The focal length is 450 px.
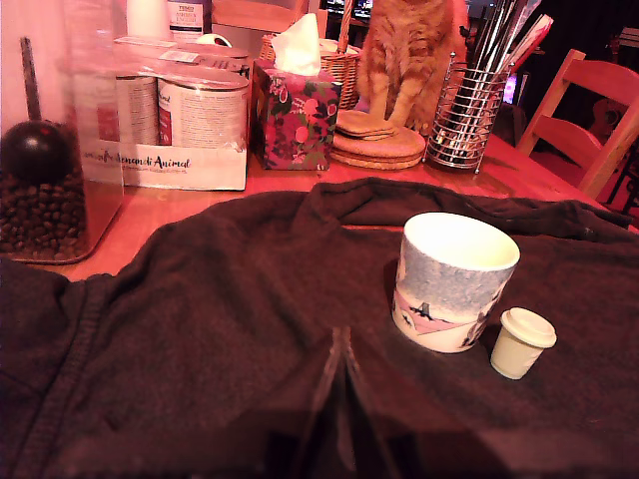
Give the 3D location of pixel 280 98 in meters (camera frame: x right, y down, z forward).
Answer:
(-0.050, -0.171, 0.529)

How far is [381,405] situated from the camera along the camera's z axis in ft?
0.28

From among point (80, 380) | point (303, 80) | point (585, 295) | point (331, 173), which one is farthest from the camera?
point (331, 173)

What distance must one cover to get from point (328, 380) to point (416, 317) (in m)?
0.22

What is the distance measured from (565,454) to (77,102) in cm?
34.4

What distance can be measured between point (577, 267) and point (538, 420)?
0.19 m

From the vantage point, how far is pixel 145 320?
28.8cm

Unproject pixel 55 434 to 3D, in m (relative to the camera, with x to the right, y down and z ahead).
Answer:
(-0.128, 0.092, 0.217)

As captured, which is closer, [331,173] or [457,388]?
[457,388]

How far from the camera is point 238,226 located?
38.1cm

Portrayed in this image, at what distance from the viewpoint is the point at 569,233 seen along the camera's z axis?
47.1 cm

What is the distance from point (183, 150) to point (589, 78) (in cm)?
79.8

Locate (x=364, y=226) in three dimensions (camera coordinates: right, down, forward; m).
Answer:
(0.042, -0.018, 0.450)

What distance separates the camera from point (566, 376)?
11.90 inches

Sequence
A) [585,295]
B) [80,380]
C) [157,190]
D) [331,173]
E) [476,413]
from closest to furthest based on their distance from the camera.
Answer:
[80,380]
[476,413]
[585,295]
[157,190]
[331,173]

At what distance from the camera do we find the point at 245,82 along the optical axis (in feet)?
1.50

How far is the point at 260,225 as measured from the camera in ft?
1.29

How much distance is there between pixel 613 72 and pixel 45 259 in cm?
93.6

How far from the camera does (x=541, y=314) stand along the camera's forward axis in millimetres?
352

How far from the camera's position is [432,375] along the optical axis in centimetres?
29.0

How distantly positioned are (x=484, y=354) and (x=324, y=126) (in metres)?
0.35

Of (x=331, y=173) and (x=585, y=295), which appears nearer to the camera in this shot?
(x=585, y=295)

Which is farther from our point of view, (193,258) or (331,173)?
(331,173)
